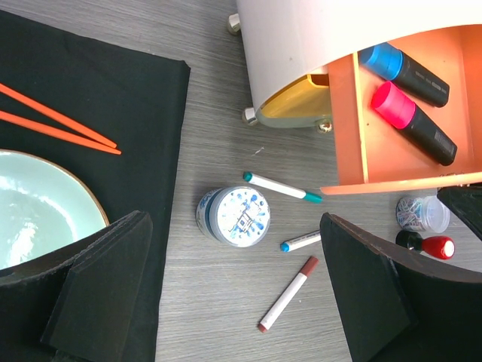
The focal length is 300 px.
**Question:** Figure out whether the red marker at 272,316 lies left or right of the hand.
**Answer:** right

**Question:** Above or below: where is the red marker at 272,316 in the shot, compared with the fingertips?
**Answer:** below

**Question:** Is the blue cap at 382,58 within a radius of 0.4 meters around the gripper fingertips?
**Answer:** yes

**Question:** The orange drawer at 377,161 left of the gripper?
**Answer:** no

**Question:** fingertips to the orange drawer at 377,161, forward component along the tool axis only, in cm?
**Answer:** 8.8

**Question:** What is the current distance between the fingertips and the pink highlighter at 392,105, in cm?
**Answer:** 16.9

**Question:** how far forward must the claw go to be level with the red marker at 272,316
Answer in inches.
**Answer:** 1.1

